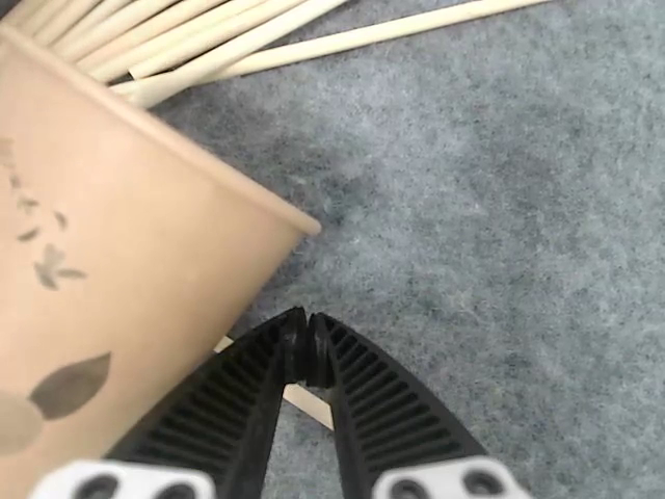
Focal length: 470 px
[INFO] farther one between pixel <368, 136> and pixel <133, 277>: pixel <368, 136>
[INFO] pixel <176, 422> camera range: 9 centimeters
[INFO] distance from camera to pixel <471, 279>: 16 centimeters
[INFO] pixel <517, 300> z distance from camera: 16 centimeters
[INFO] range to pixel <539, 199>: 17 centimeters
